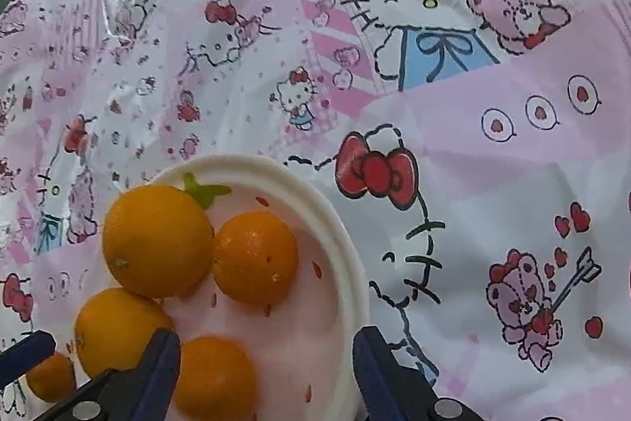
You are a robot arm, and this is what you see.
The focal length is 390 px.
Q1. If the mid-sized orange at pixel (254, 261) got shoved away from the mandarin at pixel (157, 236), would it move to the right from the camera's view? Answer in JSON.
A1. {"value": "yes"}

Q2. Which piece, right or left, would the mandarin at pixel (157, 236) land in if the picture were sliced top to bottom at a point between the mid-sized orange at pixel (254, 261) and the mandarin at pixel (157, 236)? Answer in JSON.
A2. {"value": "left"}

